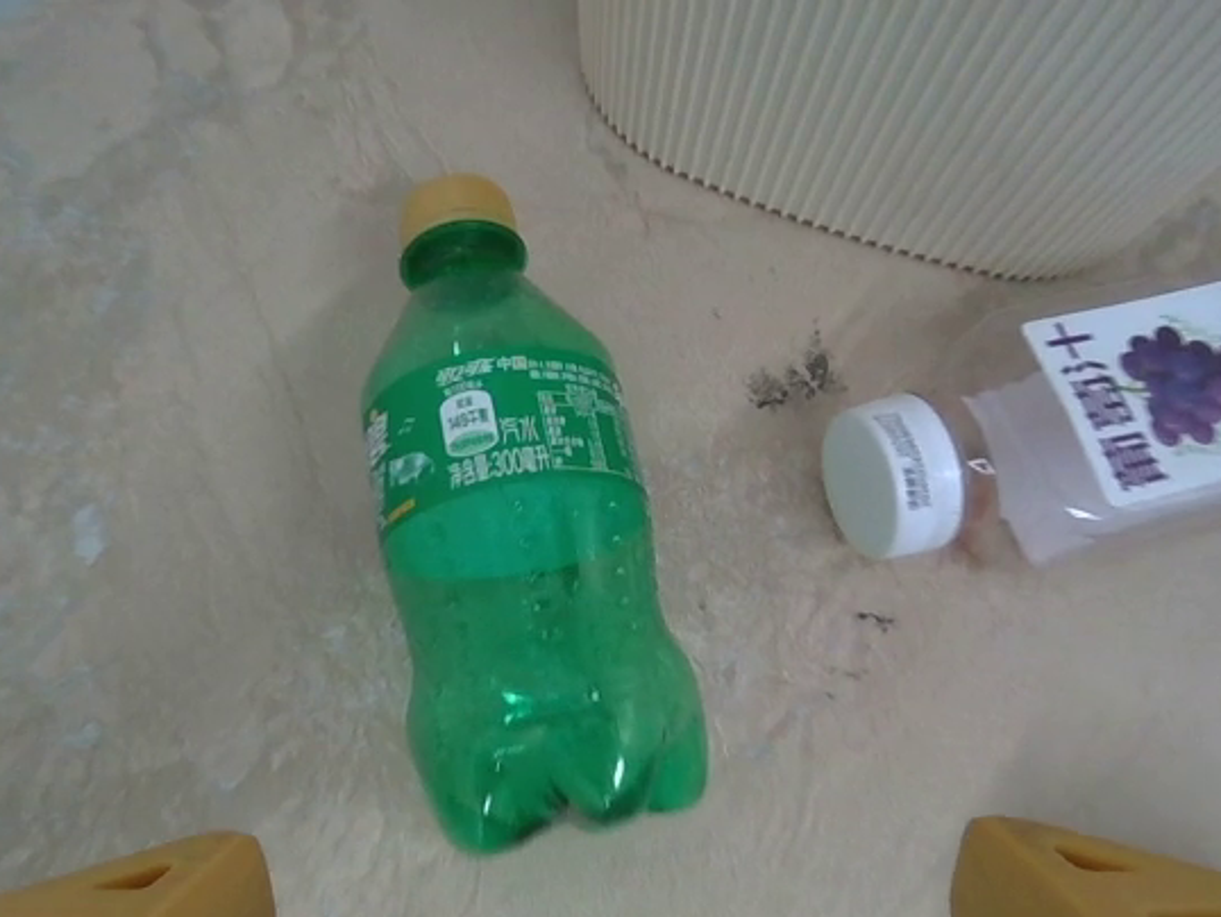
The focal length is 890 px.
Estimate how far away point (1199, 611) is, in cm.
24.6
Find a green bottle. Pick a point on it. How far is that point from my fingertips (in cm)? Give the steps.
Where the fingertips would meet: pixel (604, 862), depth ≈ 9.4 cm
Green bottle: pixel (527, 616), depth ≈ 17.4 cm
Forward = object depth − fingertip depth = 17.4 − 9.4 = 8.0 cm
Right of the fingertips ≈ -1.4 cm
Down from the fingertips ≈ -1.9 cm
Straight-line distance = √(forward² + right² + down²) = √(8.0² + (-1.4)² + (-1.9)²) = 8.3 cm
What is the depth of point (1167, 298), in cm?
23.1
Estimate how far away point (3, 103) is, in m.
0.27
